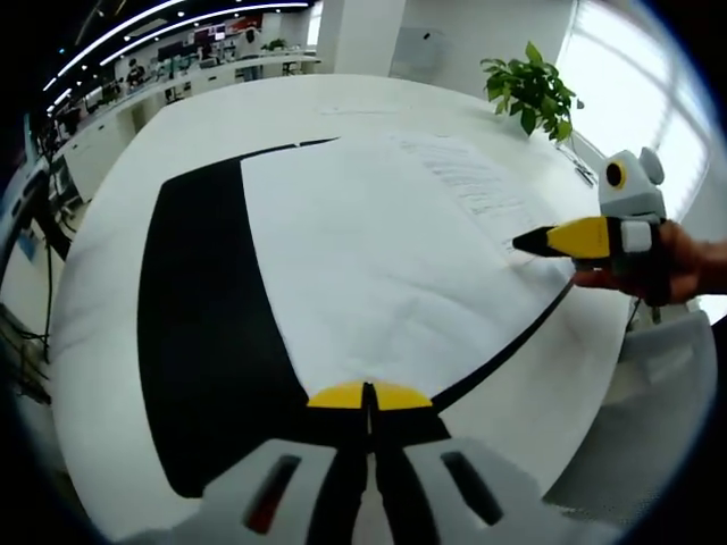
(1) If I'm looking through this camera, how far away is the surface at (x=420, y=215)?
A) 1036 mm
B) 205 mm
C) 604 mm
D) 352 mm
Solution: B) 205 mm
(2) If I'm looking through this camera, how far away is the surface at (x=393, y=241)?
A) 183 mm
B) 299 mm
C) 489 mm
Solution: A) 183 mm
(3) If I'm looking through this camera, how far away is the surface at (x=320, y=164)?
A) 239 mm
B) 134 mm
Solution: A) 239 mm
(4) If I'm looking through this camera, how far away is the surface at (x=427, y=110)?
A) 256 mm
B) 492 mm
Solution: B) 492 mm
(5) If I'm looking through this camera, how far away is the surface at (x=475, y=288)?
A) 164 mm
B) 79 mm
Solution: A) 164 mm
(6) If I'm looking through this camera, how far away is the surface at (x=365, y=117)?
A) 182 mm
B) 371 mm
Solution: B) 371 mm
(7) What's the z-distance of the surface at (x=506, y=334) from the camera?
A) 294 mm
B) 145 mm
Solution: B) 145 mm
